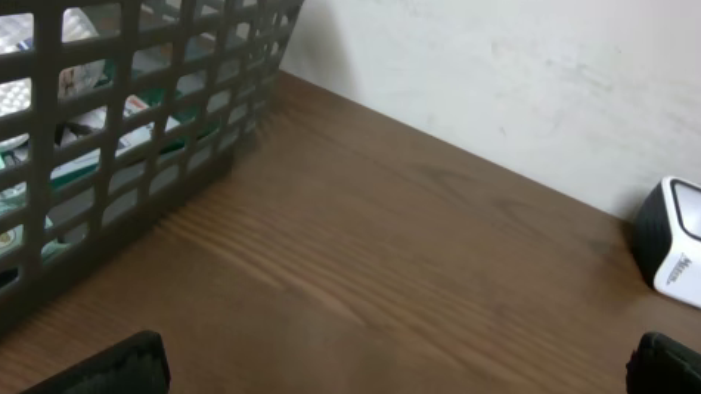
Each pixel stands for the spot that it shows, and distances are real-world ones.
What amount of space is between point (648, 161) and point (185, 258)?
0.529 m

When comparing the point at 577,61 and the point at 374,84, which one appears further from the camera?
the point at 374,84

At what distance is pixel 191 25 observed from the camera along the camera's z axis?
247 millimetres

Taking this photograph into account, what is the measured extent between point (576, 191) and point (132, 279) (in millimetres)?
518

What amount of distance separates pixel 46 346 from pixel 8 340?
0.056 ft

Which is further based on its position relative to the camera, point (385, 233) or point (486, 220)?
point (486, 220)

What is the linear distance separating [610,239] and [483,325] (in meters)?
0.274

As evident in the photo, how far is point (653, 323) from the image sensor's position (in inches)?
16.67

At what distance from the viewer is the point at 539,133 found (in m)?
0.578

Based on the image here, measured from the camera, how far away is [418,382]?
0.989 ft

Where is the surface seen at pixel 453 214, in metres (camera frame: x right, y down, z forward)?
(0.105, 0.018, 0.479)

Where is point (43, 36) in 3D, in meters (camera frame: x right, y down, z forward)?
(-0.101, -0.053, 0.168)

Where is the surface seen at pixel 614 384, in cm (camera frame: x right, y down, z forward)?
(20.1, 14.3, 34.7)

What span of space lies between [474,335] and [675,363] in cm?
28.6

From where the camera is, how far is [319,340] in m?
0.308

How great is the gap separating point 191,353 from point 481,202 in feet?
1.117

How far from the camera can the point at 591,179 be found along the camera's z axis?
0.583m

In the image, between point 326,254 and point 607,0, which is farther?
point 607,0

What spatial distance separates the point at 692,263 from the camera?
17.43 inches

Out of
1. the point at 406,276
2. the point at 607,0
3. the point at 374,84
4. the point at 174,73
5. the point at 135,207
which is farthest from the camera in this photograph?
the point at 374,84

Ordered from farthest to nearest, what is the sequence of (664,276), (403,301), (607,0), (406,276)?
(607,0) > (664,276) > (406,276) > (403,301)

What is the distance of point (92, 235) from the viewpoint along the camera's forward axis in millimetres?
274

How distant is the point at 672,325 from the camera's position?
16.96 inches
